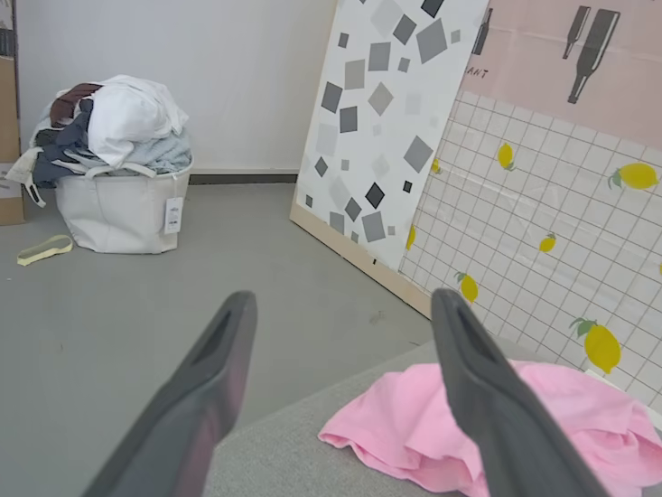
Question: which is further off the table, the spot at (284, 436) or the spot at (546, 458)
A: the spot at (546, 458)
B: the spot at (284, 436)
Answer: A: the spot at (546, 458)

